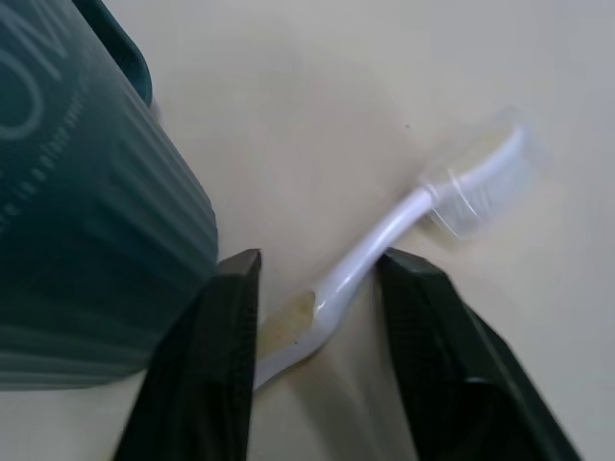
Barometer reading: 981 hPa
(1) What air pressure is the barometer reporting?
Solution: 981 hPa
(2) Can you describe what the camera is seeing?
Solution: A white toothbrush-like object with a clear cover over its head lies diagonally across the view, with black gripper fingers near it at the bottom. On the left is part of a dark teal, ridged object with pale lettering on it.
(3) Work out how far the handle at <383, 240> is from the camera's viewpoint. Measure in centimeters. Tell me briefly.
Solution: The handle at <383, 240> sits 9.5 cm from the camera.
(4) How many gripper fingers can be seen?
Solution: Two gripper fingers can be seen.
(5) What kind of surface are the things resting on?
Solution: They are resting on a plain, off-white surface.
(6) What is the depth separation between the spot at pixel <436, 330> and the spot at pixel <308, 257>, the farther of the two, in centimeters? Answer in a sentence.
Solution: Measured from the camera, the spot at pixel <308, 257> sits behind the spot at pixel <436, 330> by 4.6 cm.
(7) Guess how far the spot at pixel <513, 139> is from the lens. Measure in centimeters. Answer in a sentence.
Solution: In camera coordinates, the spot at pixel <513, 139> has a depth of 11.0 cm.
